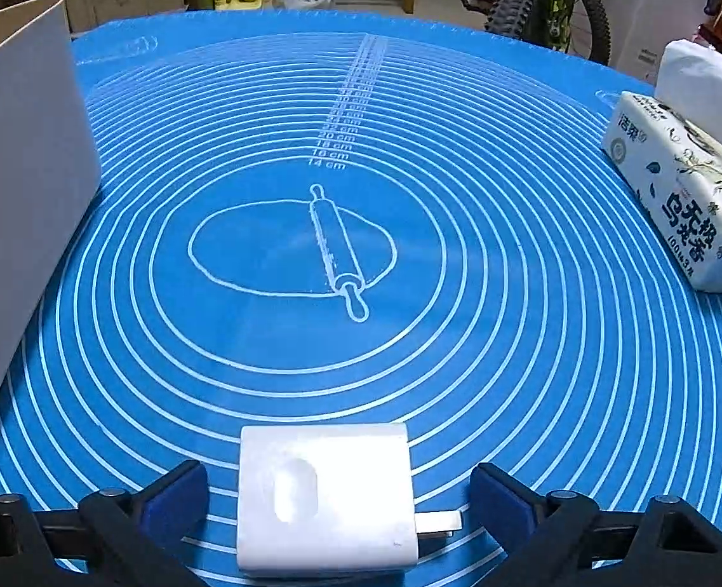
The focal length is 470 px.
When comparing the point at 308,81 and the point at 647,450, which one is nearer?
the point at 647,450

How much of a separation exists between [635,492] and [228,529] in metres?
0.153

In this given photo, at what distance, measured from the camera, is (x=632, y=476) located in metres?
0.155

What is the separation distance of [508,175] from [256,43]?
0.856ft

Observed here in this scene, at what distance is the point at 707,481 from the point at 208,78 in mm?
406

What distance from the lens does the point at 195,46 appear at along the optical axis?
0.378 metres

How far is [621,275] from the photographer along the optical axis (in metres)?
0.222

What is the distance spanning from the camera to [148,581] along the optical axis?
0.056 metres

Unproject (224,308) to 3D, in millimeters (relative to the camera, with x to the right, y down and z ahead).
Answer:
(-58, 6, 195)

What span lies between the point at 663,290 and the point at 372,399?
0.172 m

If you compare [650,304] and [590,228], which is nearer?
[650,304]

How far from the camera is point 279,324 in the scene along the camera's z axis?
7.53 inches

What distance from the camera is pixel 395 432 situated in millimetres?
123

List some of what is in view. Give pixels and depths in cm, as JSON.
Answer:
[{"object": "mat", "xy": [538, 359], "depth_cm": 18.7}, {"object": "white plug charger", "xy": [329, 510], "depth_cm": 10.9}, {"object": "tissue pack", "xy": [710, 199], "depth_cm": 19.9}]

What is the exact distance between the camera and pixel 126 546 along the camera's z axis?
0.213 ft

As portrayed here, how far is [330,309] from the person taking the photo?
197mm

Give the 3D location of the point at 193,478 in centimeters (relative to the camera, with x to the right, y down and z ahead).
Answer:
(-4.6, 4.9, 11.6)

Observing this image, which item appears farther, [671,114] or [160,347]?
[671,114]
